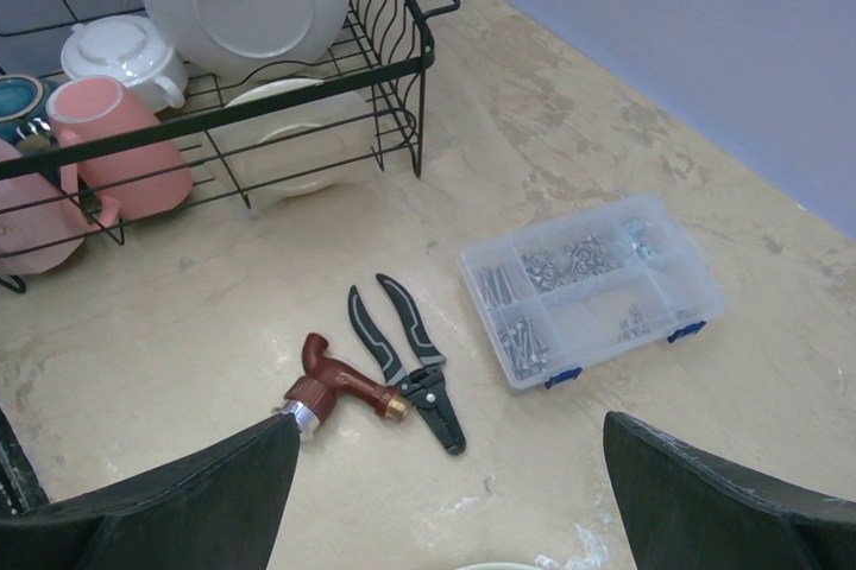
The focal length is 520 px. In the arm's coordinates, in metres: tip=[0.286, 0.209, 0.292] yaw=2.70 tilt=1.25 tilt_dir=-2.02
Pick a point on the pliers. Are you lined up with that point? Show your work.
Pliers: at (421, 385)
Spot straight below the gripper: (440, 519)
Offset right in the image ≈ -0.017 m
Offset up in the image ≈ 0.104 m
Image right, in the arm's axes = (cos(yaw), sin(yaw)) = (cos(2.70), sin(2.70)) = (-0.904, 0.427)
Image up, in the arm's axes = (-sin(yaw), cos(yaw)) = (-0.427, -0.904)
Move = offset right × image right + offset up × image up = -0.017 × (-0.904, 0.427) + 0.104 × (-0.427, -0.904) = (-0.029, -0.101) m
Goal = tip + move = (0.286, 0.209) + (-0.029, -0.101) = (0.257, 0.108) m
Length of the move = √((-0.029)² + (-0.101)²) = 0.105 m
Lined up (within 0.02 m)? 0.105 ≥ 0.02, so no
